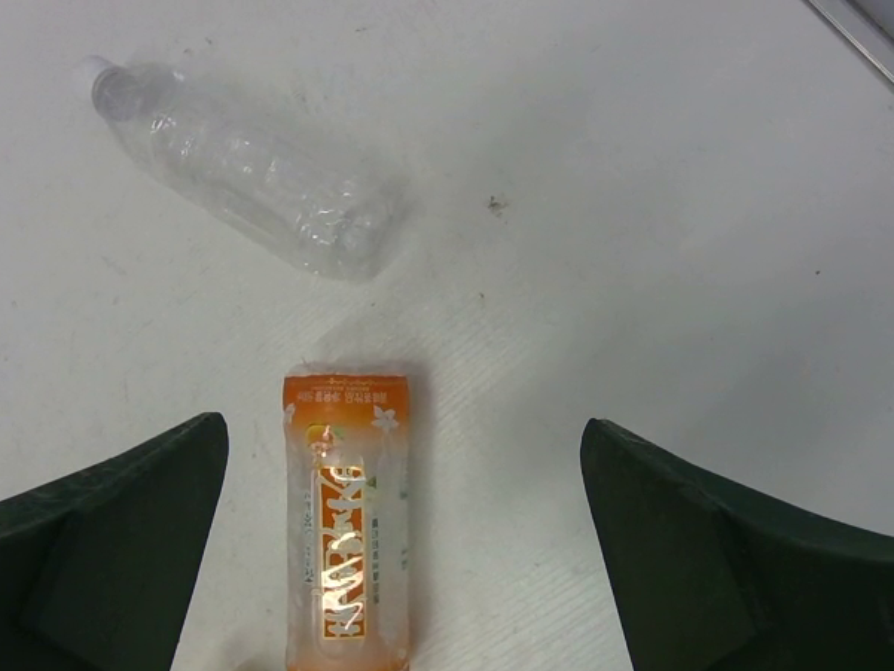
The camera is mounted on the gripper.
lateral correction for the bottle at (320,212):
Left.
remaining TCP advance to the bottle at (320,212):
0.21 meters.
